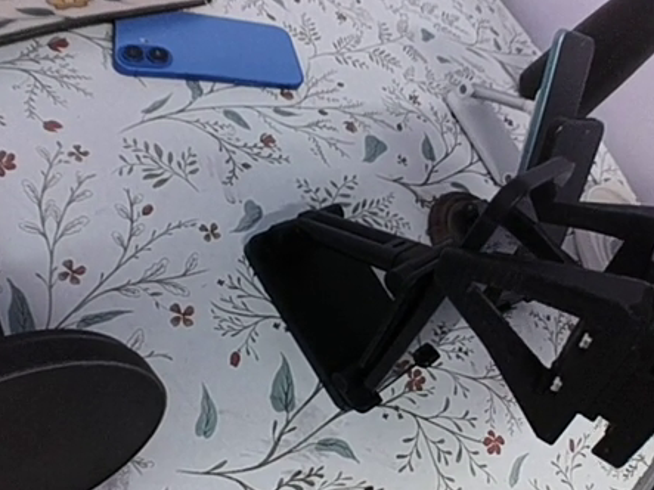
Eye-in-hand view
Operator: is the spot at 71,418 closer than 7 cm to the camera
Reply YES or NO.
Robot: NO
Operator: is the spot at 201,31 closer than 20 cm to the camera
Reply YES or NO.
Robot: NO
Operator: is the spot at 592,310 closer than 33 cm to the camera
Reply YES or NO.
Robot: YES
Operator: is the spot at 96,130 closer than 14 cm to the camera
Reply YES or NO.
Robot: NO
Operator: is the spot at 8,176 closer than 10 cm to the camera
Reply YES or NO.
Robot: NO
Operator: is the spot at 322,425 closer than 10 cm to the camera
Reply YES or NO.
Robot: NO
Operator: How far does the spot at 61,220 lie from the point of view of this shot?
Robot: I'd say 24.6 cm.
